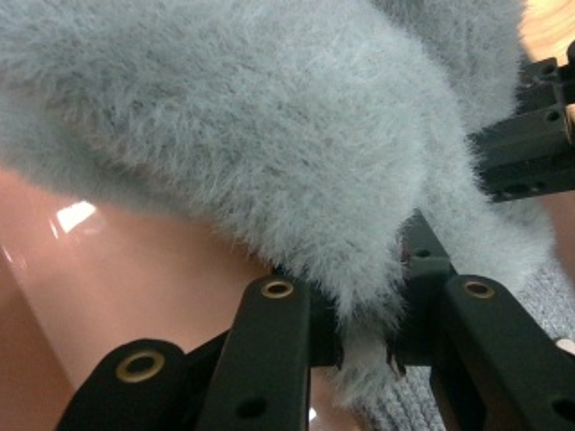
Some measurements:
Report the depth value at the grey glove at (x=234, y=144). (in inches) Approximately 3.0 inches
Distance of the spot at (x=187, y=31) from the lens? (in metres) Approximately 0.074 metres
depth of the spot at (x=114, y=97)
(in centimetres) Approximately 7.4 centimetres
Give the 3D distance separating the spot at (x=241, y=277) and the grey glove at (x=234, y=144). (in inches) Approximately 4.5 inches
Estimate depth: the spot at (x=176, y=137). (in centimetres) Approximately 7.5 centimetres
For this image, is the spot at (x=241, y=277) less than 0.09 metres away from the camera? No
